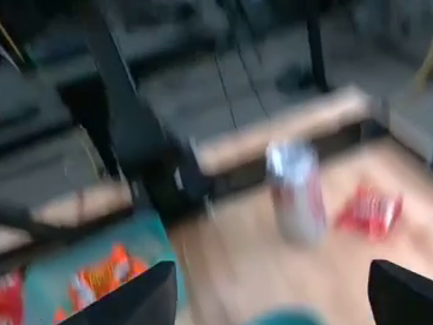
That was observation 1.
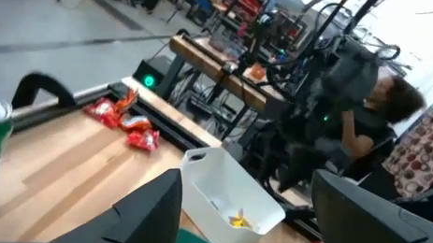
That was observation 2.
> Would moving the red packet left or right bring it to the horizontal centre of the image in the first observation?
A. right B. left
B
